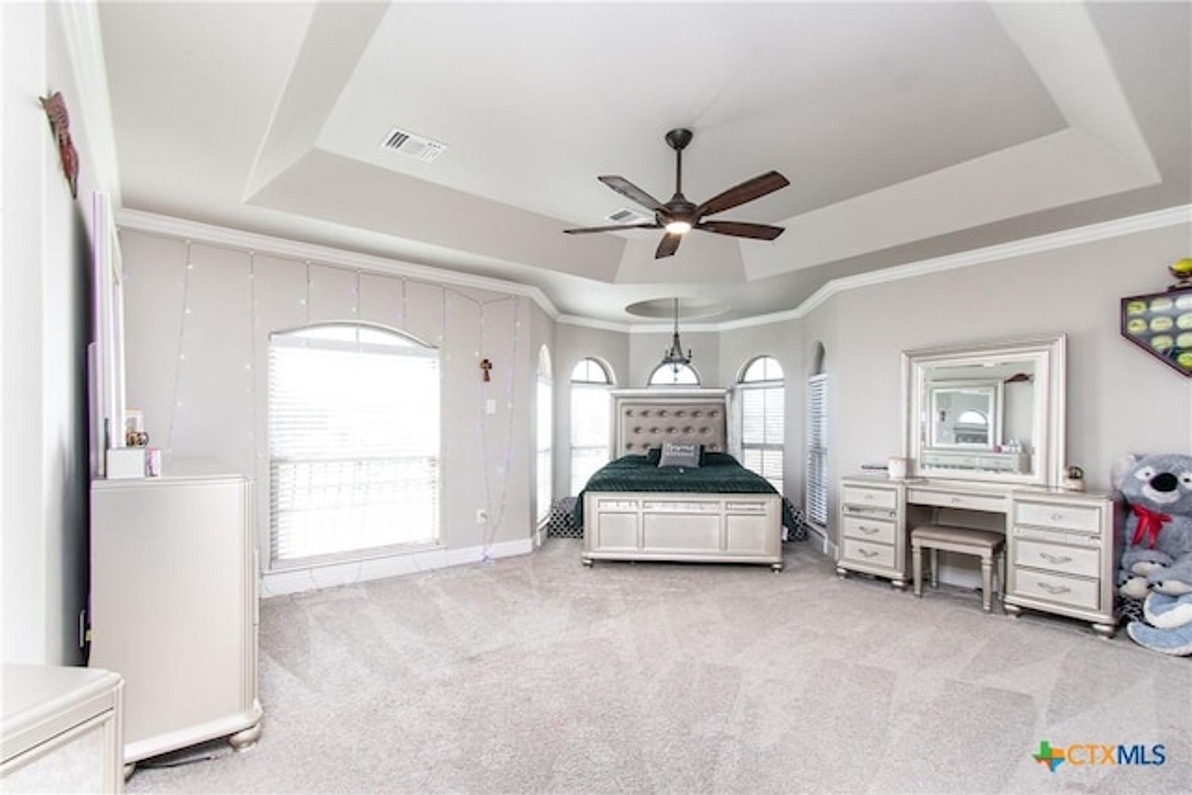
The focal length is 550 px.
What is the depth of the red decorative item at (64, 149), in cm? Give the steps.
Edge pixels: (45, 95), (78, 198)
Actual size ≈ 32.3 cm
Size in pixels = √((78 - 45)² + (198 - 95)²) = 108 px
Depth = focal length × actual size / size in pixels = 550 × 32.3 / 108 = 164.5 cm
